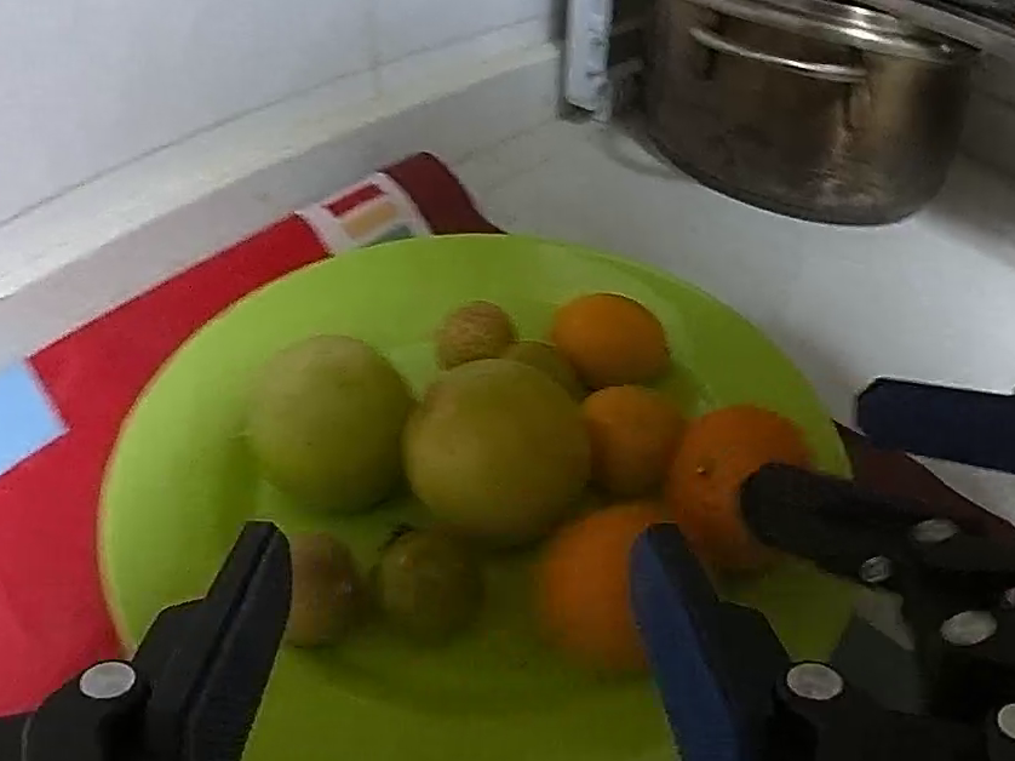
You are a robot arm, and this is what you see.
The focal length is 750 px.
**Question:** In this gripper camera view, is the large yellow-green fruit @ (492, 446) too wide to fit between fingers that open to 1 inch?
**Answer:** Yes.

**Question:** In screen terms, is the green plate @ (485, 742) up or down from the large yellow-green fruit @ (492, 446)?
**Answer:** down

